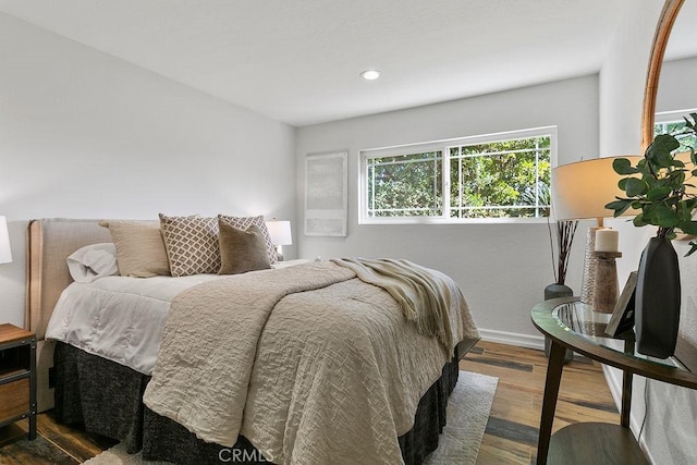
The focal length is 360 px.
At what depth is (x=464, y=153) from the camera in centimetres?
362

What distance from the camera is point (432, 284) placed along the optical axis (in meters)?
1.91

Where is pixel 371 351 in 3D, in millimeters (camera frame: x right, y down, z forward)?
(79, 402, 1208)

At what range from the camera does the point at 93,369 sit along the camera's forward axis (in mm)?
1868

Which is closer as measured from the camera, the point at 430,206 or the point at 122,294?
the point at 122,294

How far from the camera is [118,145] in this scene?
8.87 ft

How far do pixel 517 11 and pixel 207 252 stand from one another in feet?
7.98

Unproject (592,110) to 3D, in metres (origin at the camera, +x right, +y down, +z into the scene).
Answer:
(2.06, -1.03, 3.00)

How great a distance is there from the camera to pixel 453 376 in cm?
230

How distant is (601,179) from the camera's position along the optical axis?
146 cm

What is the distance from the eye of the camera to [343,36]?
2367 millimetres

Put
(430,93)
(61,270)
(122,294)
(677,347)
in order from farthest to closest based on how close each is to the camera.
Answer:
(430,93) → (61,270) → (122,294) → (677,347)

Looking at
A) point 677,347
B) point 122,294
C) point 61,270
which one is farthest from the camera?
point 61,270

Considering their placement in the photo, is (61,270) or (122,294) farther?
(61,270)

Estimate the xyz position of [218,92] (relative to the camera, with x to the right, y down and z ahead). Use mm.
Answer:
(-1215, -1311, 3330)

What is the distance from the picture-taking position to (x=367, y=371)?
45.8 inches

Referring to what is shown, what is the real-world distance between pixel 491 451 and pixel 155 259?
2166mm

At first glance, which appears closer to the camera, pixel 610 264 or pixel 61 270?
pixel 610 264

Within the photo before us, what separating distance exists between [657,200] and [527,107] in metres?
2.73

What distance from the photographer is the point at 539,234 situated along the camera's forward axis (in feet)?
10.5

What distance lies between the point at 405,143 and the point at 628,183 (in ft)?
9.96

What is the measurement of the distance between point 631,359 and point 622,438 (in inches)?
36.2

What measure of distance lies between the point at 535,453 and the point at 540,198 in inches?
88.3
